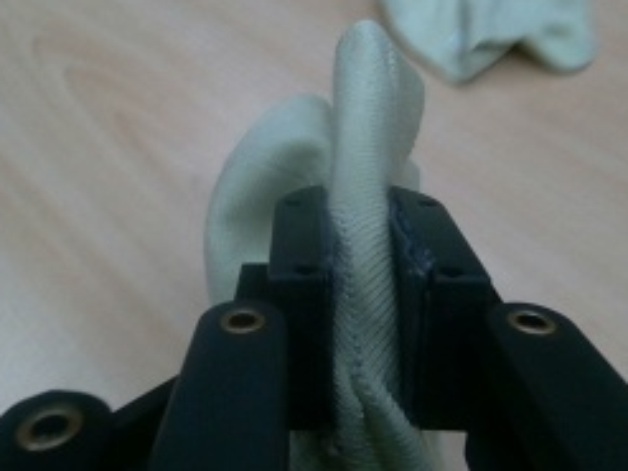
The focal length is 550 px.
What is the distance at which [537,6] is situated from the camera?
0.278m

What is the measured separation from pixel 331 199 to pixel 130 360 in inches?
4.55

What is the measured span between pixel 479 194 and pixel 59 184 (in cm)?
17.0

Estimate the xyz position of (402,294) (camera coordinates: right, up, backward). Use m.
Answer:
(0.013, -0.009, -0.085)

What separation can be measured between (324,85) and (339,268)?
0.599ft

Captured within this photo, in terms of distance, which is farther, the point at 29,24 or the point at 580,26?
the point at 580,26

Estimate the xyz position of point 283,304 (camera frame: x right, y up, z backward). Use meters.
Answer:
(-0.004, -0.009, -0.076)

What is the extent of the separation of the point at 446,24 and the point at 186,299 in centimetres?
19.2

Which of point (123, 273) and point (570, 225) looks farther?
point (570, 225)

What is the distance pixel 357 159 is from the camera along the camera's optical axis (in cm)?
9.7

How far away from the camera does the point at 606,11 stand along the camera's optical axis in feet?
0.984

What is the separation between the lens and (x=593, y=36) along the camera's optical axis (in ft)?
0.943

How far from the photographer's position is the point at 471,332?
0.254 ft

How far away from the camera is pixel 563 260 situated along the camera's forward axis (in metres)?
0.214

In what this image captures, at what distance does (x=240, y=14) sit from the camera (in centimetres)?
27.8

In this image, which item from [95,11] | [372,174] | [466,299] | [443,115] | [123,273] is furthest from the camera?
[95,11]

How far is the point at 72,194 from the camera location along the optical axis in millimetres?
214

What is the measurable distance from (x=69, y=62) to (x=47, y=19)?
0.036 meters

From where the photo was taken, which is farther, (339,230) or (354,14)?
(354,14)

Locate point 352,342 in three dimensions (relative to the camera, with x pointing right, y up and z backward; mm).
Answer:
(6, -16, -86)

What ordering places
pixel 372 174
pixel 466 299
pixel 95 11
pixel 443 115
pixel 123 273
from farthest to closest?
pixel 95 11 → pixel 443 115 → pixel 123 273 → pixel 372 174 → pixel 466 299

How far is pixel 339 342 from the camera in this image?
8.7 centimetres

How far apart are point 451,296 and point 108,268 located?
15.5cm
